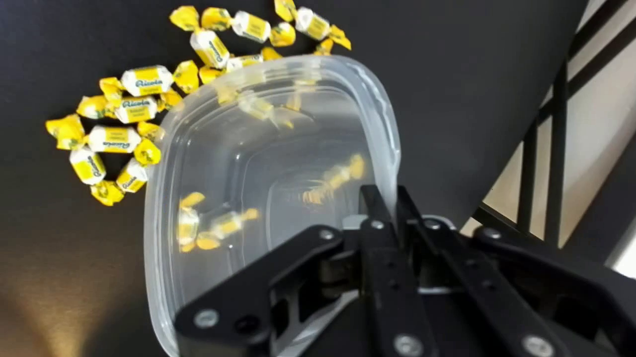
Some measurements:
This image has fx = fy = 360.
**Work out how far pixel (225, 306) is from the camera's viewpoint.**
8.9 centimetres.

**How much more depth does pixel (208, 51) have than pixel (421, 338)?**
16.0 centimetres.

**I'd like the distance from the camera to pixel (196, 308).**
8.8 centimetres.

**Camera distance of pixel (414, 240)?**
13.0 centimetres.

